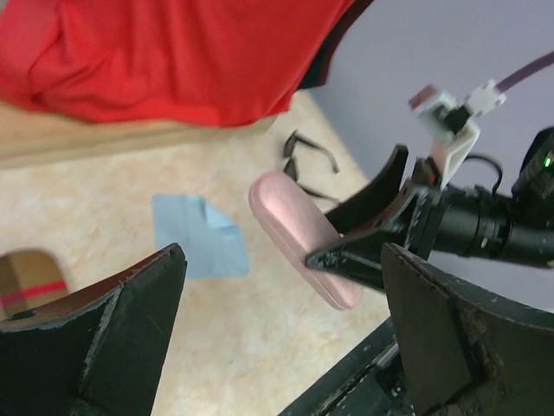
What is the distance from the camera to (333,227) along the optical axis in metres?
0.32

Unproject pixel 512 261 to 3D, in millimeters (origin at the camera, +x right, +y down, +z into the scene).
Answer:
(191, 43, 276)

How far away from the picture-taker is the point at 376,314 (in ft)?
2.04

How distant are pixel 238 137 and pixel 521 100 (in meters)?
0.57

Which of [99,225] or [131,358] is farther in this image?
[99,225]

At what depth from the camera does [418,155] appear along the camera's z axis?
32.90 inches

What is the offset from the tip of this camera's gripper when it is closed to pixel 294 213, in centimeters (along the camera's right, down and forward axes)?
(1.1, -1.5, 15.0)

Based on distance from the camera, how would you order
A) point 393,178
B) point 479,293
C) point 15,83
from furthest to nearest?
1. point 15,83
2. point 393,178
3. point 479,293

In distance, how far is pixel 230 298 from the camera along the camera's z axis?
47.9cm

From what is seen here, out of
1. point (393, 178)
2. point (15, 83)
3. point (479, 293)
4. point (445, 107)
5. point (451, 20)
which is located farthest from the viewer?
point (451, 20)

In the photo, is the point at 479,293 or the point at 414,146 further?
the point at 414,146

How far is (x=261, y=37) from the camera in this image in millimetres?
475

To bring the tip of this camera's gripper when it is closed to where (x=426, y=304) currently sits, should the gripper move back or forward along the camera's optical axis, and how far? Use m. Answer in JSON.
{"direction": "back", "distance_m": 0.048}

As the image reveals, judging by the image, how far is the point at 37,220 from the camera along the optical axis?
39.4 centimetres

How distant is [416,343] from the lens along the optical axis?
0.11m

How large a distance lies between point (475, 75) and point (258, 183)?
0.66m

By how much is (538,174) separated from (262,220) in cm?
21.4

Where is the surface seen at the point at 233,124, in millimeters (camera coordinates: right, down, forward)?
(-79, -139, 558)

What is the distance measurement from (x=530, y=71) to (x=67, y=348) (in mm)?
843

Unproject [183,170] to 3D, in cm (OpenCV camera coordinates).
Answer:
(-16.1, -6.2, 55.2)

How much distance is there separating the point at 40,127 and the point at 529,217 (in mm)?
563

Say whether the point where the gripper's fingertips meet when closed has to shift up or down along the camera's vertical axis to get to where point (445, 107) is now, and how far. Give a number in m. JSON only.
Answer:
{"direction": "up", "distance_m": 0.093}

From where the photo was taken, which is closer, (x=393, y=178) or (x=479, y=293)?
(x=479, y=293)

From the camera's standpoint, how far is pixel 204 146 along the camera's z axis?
23.91 inches

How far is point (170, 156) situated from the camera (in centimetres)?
55.3

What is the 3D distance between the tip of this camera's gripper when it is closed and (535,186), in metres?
0.22

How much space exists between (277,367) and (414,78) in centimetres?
71.1
